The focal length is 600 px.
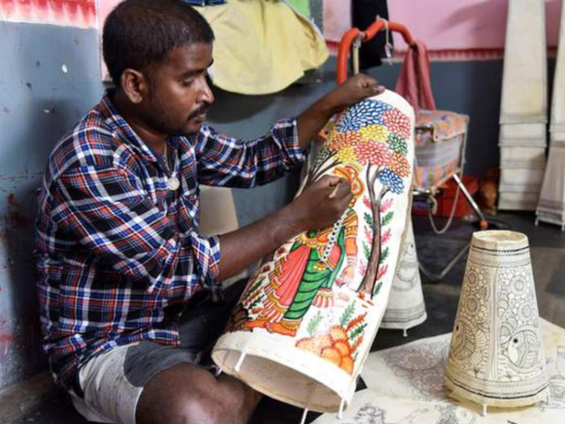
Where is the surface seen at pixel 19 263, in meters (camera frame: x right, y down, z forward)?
(-0.61, 0.12, 1.39)

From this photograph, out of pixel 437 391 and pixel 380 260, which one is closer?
pixel 380 260

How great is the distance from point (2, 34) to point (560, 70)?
9.01 feet

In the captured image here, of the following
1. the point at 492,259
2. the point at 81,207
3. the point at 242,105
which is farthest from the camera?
the point at 242,105

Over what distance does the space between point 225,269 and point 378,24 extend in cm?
136

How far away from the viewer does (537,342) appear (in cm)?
129

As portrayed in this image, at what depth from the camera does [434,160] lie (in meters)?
2.14

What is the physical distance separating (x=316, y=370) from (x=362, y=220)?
319 millimetres

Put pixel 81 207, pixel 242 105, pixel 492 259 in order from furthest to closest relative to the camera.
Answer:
1. pixel 242 105
2. pixel 492 259
3. pixel 81 207

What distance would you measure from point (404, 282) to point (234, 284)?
0.51 meters

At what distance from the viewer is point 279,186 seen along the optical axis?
258 cm

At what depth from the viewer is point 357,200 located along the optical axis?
1.20m

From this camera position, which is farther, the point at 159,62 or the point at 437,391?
the point at 437,391

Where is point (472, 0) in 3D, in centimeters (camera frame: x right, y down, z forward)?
(111, -123, 349)

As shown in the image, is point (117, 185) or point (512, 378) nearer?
point (117, 185)

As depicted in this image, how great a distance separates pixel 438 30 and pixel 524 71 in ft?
2.09

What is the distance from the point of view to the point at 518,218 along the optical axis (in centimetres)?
319

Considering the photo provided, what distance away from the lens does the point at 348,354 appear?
1.06m

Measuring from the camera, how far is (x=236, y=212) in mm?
2271

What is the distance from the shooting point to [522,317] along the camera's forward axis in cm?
127

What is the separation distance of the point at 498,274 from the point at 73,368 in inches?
34.9

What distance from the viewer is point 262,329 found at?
3.45 feet

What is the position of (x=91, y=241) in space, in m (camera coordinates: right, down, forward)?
(-0.34, 0.05, 1.06)
